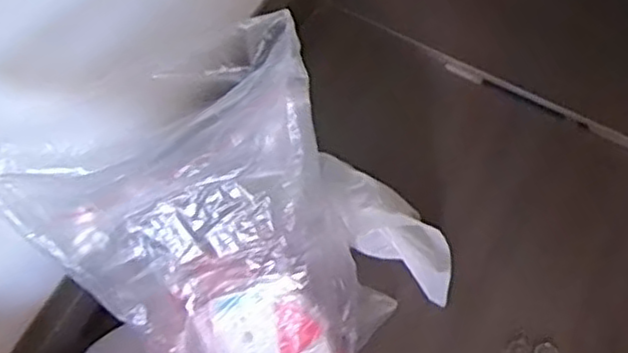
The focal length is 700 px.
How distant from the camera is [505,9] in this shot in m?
0.624

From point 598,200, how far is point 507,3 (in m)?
0.203

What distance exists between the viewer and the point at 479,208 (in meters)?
0.551

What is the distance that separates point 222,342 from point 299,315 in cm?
5.1

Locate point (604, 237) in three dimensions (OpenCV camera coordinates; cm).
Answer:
(22.4, 4.7, 52.6)

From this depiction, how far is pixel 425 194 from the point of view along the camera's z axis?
559 mm

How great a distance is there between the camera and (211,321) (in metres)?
0.441

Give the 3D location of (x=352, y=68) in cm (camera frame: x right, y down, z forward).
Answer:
(3.3, -9.1, 59.7)

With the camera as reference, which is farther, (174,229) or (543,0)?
(543,0)

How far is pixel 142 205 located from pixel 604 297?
0.344 m

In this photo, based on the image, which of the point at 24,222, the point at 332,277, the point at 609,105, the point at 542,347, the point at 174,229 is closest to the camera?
the point at 24,222

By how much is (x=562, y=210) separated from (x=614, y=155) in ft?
0.214

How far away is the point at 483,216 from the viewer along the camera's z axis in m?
0.549

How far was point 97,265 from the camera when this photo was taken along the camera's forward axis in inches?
15.05

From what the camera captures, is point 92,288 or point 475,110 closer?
point 92,288

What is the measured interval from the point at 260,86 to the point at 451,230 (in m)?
0.238

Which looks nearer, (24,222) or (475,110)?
(24,222)

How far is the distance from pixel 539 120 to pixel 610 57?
0.090 metres

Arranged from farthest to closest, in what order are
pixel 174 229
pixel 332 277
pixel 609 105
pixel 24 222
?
pixel 609 105
pixel 332 277
pixel 174 229
pixel 24 222

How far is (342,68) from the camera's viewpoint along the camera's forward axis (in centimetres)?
59.6

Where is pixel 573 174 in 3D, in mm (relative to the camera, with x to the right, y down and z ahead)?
(209, -2, 551)

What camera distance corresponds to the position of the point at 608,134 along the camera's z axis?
56.1cm

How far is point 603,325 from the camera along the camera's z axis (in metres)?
0.506
